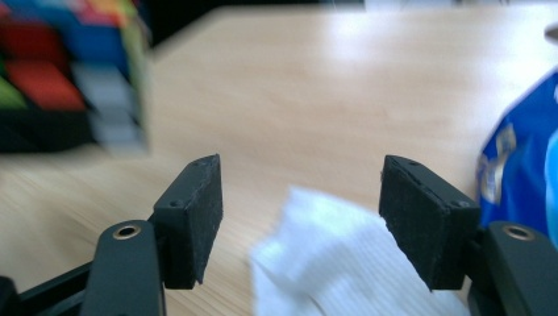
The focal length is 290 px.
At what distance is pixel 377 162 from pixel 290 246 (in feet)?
0.309

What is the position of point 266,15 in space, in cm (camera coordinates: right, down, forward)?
(-2.1, -25.8, 51.5)

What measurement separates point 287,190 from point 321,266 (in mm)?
68

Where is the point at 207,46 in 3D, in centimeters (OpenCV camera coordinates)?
(-11.8, -18.4, 47.4)

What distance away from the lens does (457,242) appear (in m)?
0.068

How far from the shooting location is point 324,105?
0.940 ft

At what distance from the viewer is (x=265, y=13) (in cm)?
52.4

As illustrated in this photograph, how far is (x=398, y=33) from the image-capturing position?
357 mm

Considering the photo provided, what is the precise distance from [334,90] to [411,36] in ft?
0.444

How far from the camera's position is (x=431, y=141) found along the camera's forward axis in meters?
0.224

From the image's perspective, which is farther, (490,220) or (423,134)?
(423,134)

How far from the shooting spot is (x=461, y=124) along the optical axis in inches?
9.01

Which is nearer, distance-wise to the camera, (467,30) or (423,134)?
(423,134)

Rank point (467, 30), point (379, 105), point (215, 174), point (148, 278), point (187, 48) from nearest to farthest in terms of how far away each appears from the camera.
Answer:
point (148, 278), point (215, 174), point (379, 105), point (467, 30), point (187, 48)

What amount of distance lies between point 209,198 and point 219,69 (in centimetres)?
34.8

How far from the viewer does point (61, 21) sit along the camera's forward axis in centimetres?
8.8

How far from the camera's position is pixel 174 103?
36.2 centimetres
